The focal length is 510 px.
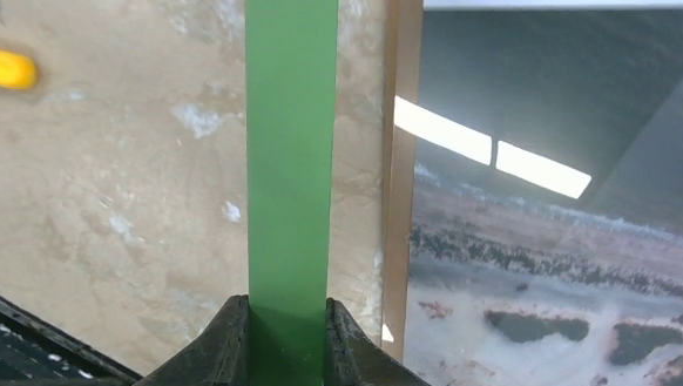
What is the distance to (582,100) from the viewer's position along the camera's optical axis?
22.8 centimetres

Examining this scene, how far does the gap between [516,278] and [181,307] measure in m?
0.17

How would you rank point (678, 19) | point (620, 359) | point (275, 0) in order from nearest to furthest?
point (275, 0), point (678, 19), point (620, 359)

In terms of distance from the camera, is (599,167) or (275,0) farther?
(599,167)

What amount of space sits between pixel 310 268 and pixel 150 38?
164mm

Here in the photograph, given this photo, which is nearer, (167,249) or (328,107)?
(328,107)

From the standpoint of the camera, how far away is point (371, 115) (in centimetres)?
23.7

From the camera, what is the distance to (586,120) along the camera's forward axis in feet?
0.75

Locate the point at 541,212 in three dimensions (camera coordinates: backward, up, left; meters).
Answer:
(-0.237, -0.009, -0.089)

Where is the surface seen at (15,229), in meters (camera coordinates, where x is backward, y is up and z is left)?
(-0.255, -0.019, 0.173)

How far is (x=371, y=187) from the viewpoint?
24.3 cm

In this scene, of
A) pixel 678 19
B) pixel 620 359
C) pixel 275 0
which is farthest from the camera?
pixel 620 359

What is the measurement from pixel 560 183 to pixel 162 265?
19.4cm

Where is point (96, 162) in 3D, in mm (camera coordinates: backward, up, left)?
(-247, 15, 123)

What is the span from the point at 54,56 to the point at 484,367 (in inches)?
10.19

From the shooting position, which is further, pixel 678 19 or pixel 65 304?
pixel 65 304

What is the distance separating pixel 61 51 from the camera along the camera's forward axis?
239 mm

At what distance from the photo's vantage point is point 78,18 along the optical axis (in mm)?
237

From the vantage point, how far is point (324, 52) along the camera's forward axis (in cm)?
11.5

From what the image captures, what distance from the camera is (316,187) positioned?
0.405 feet

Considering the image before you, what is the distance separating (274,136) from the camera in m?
0.12

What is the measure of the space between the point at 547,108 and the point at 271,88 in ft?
0.51

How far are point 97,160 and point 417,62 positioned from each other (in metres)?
0.16
